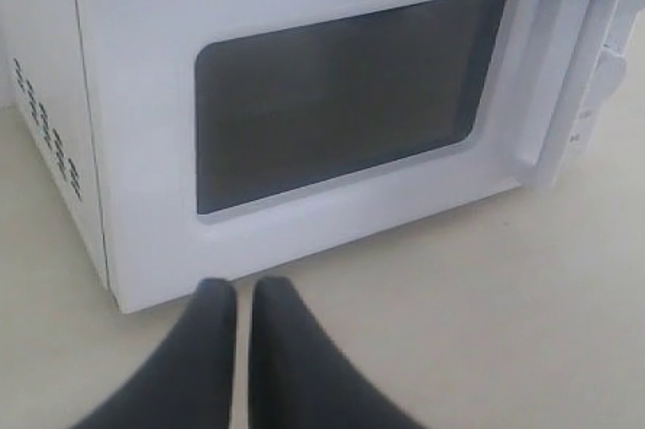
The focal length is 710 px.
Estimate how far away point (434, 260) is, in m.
0.51
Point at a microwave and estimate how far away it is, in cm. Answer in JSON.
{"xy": [157, 67], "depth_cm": 35.4}
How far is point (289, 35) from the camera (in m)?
0.38
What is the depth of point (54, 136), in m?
0.50
